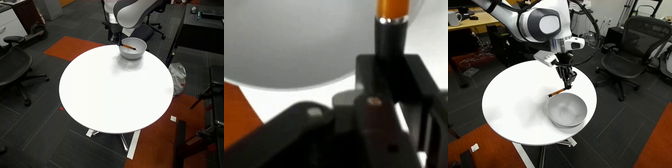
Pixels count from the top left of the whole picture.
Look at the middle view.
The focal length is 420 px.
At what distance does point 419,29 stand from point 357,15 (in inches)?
1.90

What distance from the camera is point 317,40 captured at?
0.249 m

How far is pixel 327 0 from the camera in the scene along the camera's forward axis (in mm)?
258

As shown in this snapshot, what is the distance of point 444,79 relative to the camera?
27.9cm

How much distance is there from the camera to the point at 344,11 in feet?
0.817

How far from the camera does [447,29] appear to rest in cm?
26.2

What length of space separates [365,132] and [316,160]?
2.3 centimetres

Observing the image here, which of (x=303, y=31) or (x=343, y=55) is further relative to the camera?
(x=303, y=31)

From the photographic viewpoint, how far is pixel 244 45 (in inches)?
9.97

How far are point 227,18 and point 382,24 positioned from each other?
13.5 centimetres

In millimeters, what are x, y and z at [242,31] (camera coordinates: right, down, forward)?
(-59, -33, 258)

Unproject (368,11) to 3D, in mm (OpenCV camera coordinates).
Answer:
(18, -41, 234)

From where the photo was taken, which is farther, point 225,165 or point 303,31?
point 303,31

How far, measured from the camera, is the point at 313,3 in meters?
0.262

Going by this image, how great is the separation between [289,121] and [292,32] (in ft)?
0.484

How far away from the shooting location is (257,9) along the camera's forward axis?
0.266 m

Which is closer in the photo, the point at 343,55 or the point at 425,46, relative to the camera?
the point at 343,55
